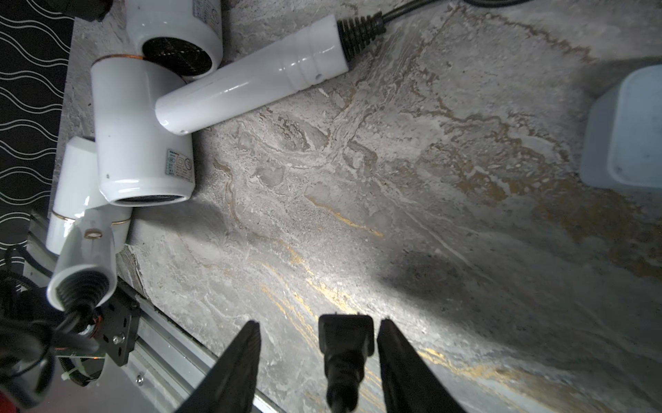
Prompt: Need the vertical delta between the gripper's pointing axis and the black plug at pixel (345, 331) in gripper coordinates. (Unit: inches)
Response: up by 0.3

